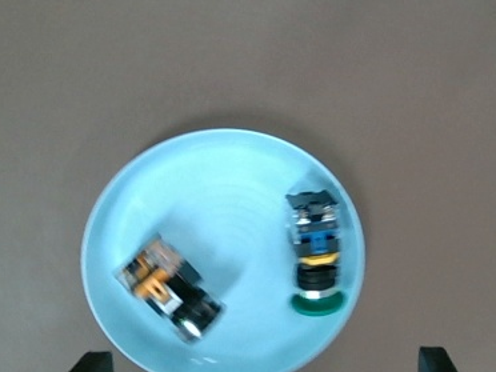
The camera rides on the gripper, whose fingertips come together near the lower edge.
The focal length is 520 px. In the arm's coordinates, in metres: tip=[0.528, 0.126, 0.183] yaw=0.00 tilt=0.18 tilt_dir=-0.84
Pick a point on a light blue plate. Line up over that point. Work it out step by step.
Light blue plate: pixel (207, 190)
Spot straight below the gripper: (250, 195)
Error right in the picture ≈ -0.029 m
Error up in the picture ≈ 0.005 m
Picture right, in the arm's axes = (cos(yaw), sin(yaw)) = (cos(0.00), sin(0.00)) = (1.000, 0.000)
Picture up, in the arm's axes = (-sin(yaw), cos(yaw)) = (0.000, 1.000)
Move = error right × picture right + error up × picture up = -0.029 × (1.000, 0.000) + 0.005 × (0.000, 1.000) = (-0.029, 0.005) m
Goal = tip + move = (0.528, 0.126) + (-0.029, 0.005) = (0.499, 0.131) m
Length of the move = √((-0.029)² + 0.005²) = 0.029 m
Already lined up (within 0.02 m)? 0.029 ≥ 0.02, so no
